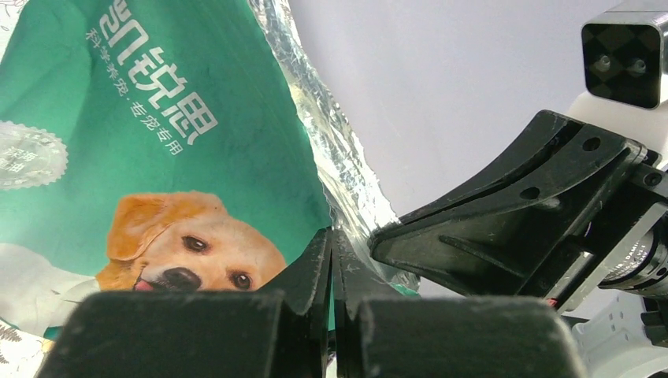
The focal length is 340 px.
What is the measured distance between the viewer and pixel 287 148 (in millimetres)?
154

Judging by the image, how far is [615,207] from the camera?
15.0 cm

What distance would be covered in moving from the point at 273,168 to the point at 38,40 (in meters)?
0.11

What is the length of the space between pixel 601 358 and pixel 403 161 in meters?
0.50

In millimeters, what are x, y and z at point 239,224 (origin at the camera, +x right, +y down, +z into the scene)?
(-52, 17, 181)

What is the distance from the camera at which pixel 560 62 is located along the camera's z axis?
1.860ft

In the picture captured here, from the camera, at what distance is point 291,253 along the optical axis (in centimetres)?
17.9

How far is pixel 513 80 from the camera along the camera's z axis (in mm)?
609

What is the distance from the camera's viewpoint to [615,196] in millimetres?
151

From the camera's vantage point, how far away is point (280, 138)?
0.15 m

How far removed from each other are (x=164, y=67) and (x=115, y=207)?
0.09 meters

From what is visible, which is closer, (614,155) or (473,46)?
(614,155)

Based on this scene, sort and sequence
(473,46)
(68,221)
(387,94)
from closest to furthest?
(68,221), (473,46), (387,94)

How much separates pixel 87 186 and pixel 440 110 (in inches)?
25.07

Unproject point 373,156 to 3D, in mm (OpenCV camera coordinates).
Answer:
(89, -85, 796)

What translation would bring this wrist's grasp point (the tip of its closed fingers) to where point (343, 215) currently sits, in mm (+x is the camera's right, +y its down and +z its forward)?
(6, -8, 11)

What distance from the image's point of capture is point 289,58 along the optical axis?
14.1 cm

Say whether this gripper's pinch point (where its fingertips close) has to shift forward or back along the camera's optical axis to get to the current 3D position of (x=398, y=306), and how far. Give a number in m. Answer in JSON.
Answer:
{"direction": "back", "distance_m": 0.116}

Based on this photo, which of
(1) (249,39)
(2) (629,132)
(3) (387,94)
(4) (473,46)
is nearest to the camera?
(1) (249,39)

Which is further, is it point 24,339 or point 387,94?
point 387,94

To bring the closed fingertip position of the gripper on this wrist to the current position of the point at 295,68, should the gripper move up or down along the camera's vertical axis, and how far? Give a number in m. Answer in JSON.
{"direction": "up", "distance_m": 0.071}

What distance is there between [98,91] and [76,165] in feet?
0.15

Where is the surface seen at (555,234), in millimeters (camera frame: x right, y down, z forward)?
(102, 19, 155)

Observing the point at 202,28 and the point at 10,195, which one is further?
the point at 10,195

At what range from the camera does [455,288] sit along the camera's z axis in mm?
179

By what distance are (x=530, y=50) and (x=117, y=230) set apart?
2.173 feet

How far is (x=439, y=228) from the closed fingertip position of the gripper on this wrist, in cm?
5.4
